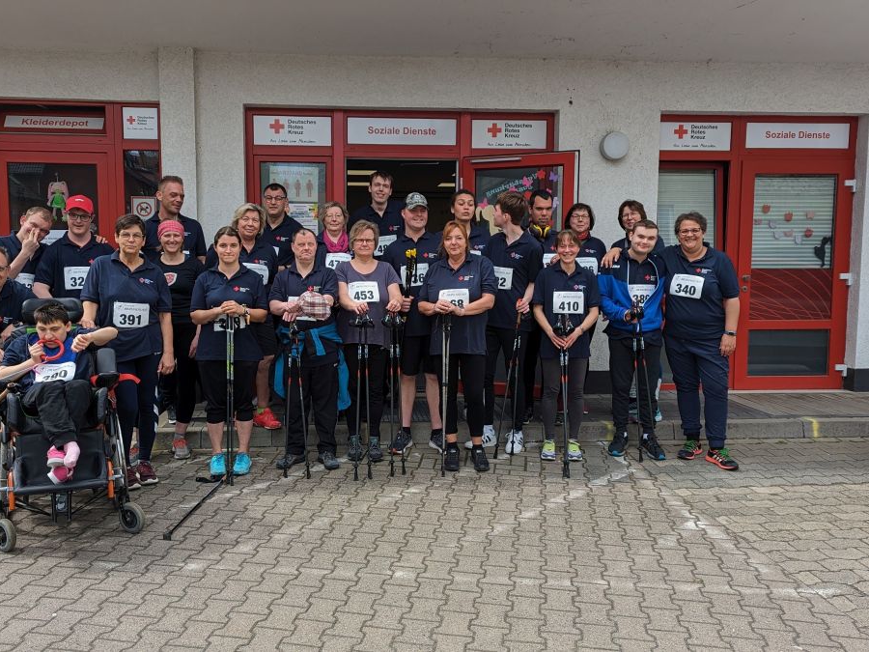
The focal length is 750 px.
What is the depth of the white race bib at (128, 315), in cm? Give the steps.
Edges: (112, 315), (149, 315)
True size ≈ 25.7 cm
Size in the image = 149 - 112 = 37 px
Depth = focal length * true size / size in the image = 750 * 25.7 / 37 = 520.9 cm
